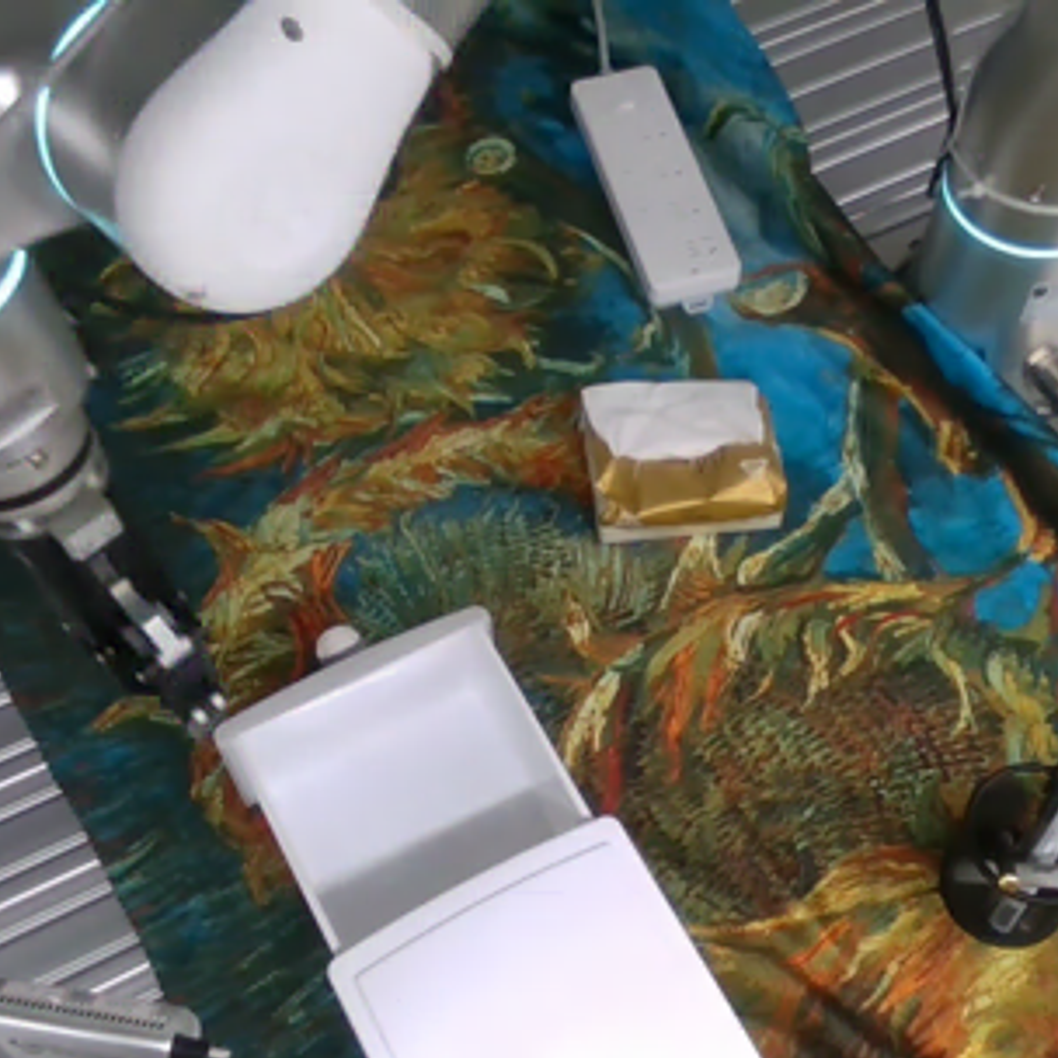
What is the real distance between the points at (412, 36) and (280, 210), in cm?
7.7
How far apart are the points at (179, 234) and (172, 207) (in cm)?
1.0
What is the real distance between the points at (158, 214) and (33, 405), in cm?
17.1
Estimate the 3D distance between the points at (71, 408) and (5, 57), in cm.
17.2
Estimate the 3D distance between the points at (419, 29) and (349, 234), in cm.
7.8
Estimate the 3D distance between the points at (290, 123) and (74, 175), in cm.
8.8
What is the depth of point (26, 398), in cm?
67.8
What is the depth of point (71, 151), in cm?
57.3
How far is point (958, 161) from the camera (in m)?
1.068
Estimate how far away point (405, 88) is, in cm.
57.6
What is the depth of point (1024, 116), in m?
0.989
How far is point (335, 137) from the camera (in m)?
0.565
